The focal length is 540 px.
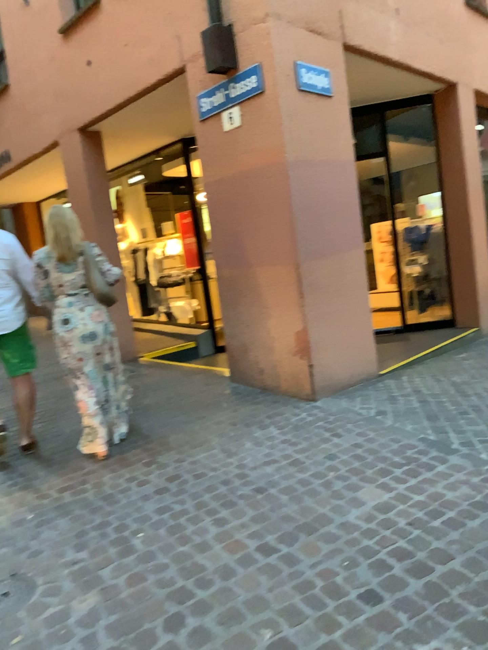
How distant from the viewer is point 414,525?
7.58 ft

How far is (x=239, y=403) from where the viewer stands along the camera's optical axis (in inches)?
168

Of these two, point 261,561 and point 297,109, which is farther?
point 297,109

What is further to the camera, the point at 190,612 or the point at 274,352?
the point at 274,352

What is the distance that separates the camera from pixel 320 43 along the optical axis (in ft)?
14.9

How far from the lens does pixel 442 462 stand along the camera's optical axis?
288cm

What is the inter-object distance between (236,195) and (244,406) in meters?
1.66

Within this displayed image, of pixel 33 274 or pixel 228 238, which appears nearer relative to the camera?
pixel 33 274

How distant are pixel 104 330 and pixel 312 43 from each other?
292 cm

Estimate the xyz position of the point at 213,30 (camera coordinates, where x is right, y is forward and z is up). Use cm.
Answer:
(-22, 406, 215)

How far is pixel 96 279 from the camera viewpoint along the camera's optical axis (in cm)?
361

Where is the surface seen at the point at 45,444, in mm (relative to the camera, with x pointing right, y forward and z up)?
(-1373, 3779, -882)

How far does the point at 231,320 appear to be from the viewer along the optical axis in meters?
4.60

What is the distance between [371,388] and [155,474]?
6.71 feet

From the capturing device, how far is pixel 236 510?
2.62 metres

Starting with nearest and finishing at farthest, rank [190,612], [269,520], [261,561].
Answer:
[190,612] → [261,561] → [269,520]

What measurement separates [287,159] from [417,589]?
10.2 feet

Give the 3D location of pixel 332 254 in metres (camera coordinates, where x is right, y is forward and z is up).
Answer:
(0.75, 4.51, 0.53)

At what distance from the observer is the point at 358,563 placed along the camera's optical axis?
2.10 meters

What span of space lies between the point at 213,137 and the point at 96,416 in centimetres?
238

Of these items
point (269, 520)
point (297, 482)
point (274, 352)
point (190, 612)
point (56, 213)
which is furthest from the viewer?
point (274, 352)

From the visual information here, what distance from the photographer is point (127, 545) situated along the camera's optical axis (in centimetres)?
241

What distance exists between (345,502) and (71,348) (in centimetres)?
200
